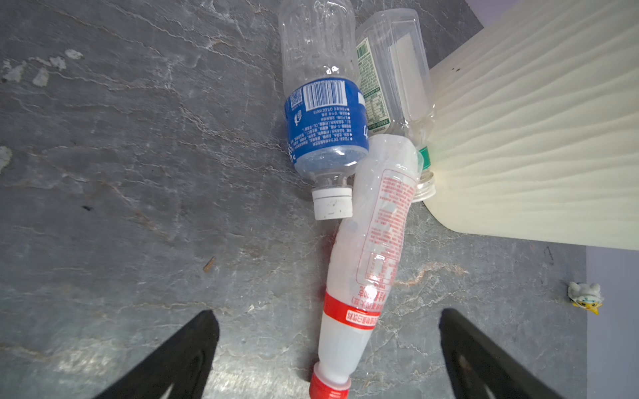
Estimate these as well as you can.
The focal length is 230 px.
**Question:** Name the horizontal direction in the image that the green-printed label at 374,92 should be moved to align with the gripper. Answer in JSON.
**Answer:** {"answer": "left"}

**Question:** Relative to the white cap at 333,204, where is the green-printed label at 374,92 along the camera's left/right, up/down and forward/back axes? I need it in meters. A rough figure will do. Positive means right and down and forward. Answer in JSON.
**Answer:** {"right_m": 0.04, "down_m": -0.10, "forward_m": 0.04}

